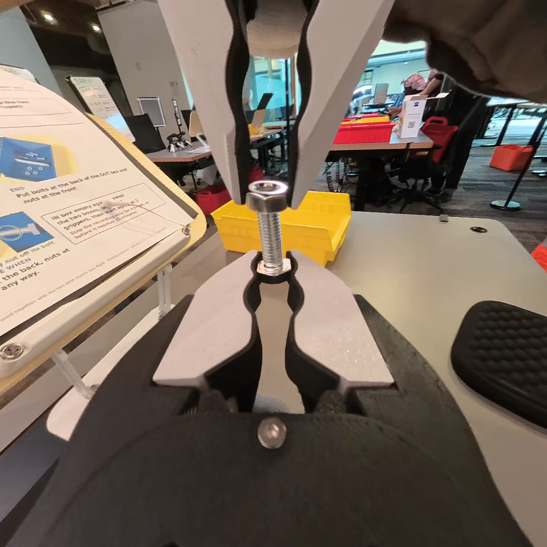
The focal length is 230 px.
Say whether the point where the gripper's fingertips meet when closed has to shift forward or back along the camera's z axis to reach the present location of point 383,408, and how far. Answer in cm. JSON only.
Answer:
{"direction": "back", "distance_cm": 8.6}

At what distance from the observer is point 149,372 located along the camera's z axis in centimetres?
6.5

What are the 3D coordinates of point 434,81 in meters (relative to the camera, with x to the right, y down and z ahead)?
(1.307, -1.552, 1.859)

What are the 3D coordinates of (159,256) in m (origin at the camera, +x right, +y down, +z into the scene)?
(-0.128, -0.019, 0.257)

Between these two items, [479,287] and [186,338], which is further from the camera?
[479,287]

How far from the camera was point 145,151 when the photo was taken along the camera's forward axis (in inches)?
98.58

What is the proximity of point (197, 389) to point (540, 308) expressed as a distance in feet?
1.809

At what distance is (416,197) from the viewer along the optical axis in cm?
263.4

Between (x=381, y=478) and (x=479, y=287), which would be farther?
(x=479, y=287)

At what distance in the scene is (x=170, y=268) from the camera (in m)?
0.317

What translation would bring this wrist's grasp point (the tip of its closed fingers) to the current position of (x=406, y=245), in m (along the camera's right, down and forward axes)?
(0.324, -0.059, 0.418)

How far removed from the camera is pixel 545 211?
224.1 centimetres

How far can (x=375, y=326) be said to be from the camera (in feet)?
0.259

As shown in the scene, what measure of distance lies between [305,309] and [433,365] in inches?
12.75

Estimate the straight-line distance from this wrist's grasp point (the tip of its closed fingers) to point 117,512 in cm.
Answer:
11.9

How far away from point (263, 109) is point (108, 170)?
3748 mm

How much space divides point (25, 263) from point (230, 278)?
0.218 meters

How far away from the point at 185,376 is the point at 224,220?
0.499 meters

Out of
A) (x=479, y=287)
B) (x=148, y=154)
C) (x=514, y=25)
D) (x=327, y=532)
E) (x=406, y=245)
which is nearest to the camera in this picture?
(x=327, y=532)

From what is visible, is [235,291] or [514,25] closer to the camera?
[235,291]

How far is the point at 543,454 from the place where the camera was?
0.750 feet

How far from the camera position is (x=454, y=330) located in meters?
0.354

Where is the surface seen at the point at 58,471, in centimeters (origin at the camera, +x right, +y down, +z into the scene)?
(-4.4, 4.0, 4.7)

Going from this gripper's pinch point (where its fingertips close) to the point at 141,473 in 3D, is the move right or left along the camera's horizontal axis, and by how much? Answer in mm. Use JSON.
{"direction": "left", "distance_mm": 25}

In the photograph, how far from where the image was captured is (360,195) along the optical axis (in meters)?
1.786

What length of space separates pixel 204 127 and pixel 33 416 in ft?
1.416

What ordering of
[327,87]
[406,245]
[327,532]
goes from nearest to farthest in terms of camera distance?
[327,532]
[327,87]
[406,245]
